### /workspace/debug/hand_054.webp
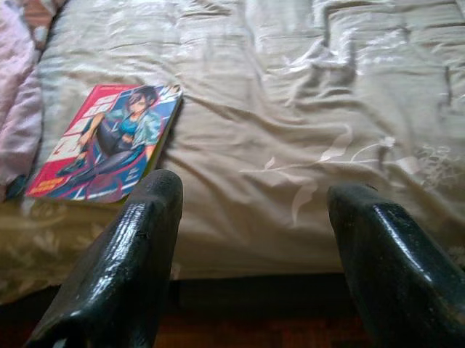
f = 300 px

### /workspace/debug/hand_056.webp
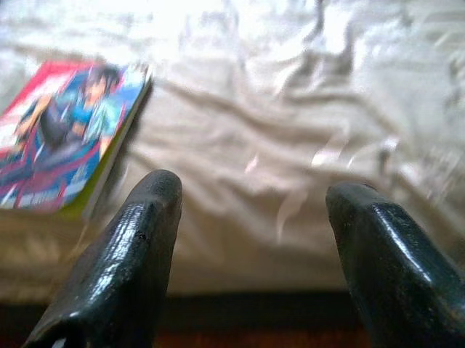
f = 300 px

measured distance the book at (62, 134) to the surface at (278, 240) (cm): 25.0
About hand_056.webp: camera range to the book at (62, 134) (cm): 30.7
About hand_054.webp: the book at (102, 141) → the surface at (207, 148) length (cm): 14.2
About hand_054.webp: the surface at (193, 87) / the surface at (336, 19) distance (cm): 32.2
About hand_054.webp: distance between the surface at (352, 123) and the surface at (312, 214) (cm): 13.6
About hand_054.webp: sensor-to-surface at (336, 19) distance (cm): 55.6
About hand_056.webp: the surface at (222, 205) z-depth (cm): 28.1
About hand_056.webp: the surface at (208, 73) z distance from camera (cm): 38.2
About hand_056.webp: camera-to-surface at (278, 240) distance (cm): 28.2
